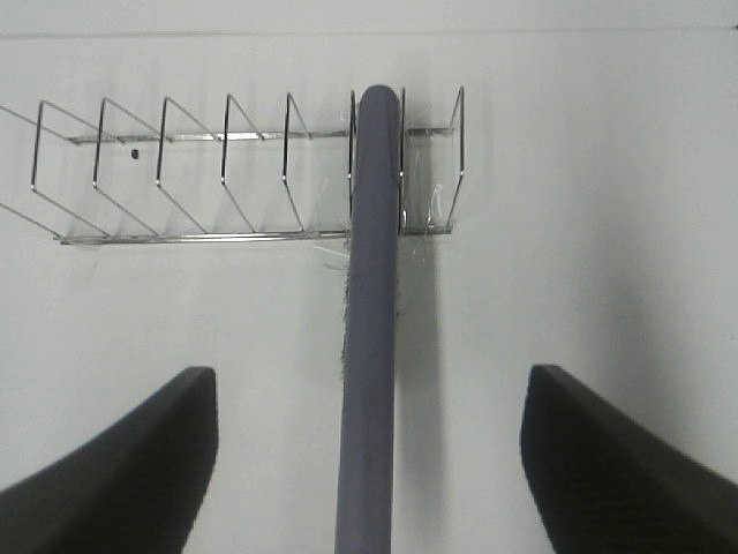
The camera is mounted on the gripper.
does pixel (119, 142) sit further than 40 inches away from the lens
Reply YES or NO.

NO.

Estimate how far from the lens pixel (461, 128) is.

About 45.6 centimeters from the camera.

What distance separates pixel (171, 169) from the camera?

That's 45.9 centimeters.

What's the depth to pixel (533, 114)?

It's roughly 45.9 centimeters from the lens.

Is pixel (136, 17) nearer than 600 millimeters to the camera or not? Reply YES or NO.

YES.

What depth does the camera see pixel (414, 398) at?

About 42.5 centimeters from the camera.

